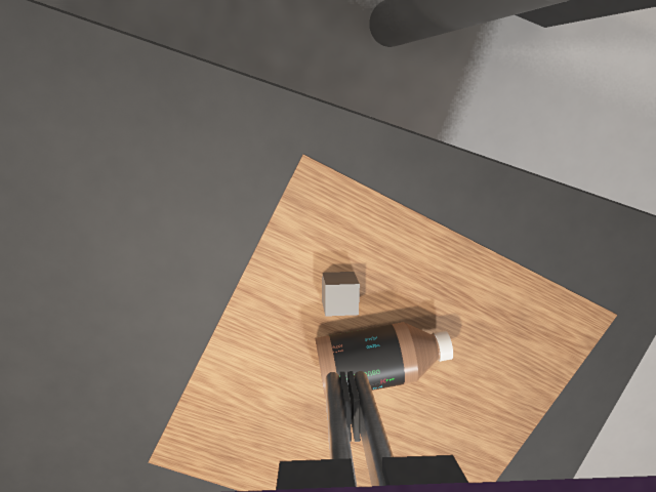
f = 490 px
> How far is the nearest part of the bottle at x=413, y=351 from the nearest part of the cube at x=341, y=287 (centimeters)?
2
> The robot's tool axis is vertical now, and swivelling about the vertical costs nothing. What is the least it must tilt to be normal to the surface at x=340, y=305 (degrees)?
0
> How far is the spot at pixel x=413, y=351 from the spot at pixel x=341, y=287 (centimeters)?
9
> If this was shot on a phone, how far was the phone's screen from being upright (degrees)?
70
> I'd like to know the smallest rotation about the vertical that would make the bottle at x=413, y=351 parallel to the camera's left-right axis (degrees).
8
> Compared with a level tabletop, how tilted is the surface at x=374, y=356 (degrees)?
37
